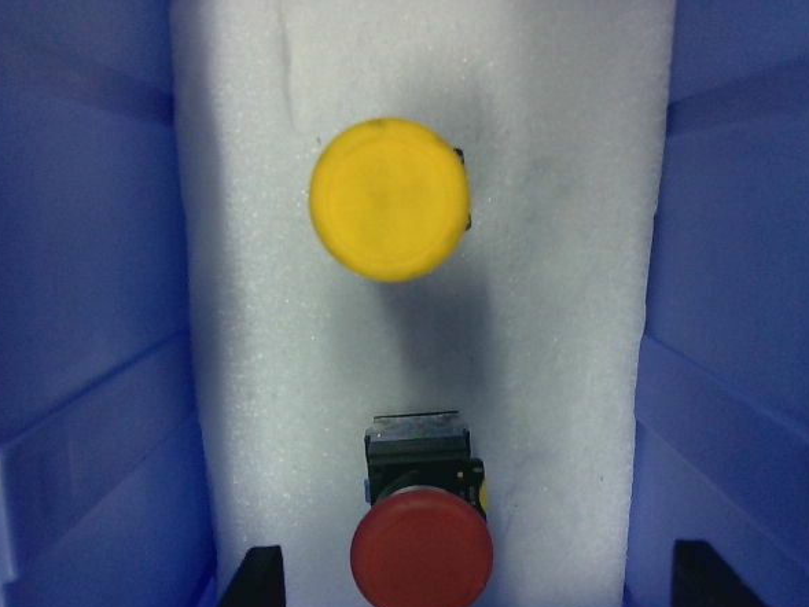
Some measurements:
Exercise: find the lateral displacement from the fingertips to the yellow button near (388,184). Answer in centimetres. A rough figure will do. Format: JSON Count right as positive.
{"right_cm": -2}
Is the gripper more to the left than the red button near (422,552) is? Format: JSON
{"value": false}
